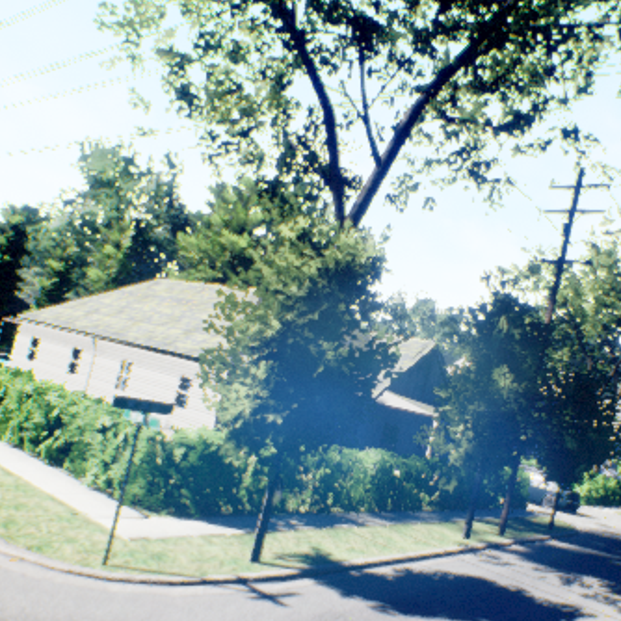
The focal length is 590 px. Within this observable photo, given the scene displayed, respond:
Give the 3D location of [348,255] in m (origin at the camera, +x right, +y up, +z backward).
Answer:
(0.69, 0.86, -10.04)

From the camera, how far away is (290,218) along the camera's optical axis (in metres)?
11.1

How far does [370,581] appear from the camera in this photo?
35.2 feet

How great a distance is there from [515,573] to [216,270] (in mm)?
58764

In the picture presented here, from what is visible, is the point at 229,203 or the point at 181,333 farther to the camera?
the point at 229,203

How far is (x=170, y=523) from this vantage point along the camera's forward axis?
11.8 m

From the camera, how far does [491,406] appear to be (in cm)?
1545

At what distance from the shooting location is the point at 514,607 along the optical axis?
10654 mm

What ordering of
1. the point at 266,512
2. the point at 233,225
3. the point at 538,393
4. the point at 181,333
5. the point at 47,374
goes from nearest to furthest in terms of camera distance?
the point at 266,512
the point at 538,393
the point at 181,333
the point at 47,374
the point at 233,225

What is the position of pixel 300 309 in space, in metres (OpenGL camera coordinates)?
(-0.11, -0.04, -10.01)

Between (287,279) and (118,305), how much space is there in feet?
95.9

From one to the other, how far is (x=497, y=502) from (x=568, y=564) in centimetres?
914

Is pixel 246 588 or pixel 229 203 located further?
pixel 229 203

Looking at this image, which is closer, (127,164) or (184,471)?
(184,471)

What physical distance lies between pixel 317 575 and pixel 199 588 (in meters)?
2.56

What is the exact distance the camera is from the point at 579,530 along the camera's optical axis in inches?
881

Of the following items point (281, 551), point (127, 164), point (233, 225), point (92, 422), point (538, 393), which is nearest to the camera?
point (281, 551)

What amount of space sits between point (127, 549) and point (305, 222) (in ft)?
20.3

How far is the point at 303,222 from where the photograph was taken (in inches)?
417

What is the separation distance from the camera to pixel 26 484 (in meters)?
12.7

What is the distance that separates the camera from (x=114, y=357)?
32112mm

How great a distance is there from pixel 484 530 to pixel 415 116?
13256 mm

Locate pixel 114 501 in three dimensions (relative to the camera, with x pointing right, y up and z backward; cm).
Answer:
(-399, -403, -1267)
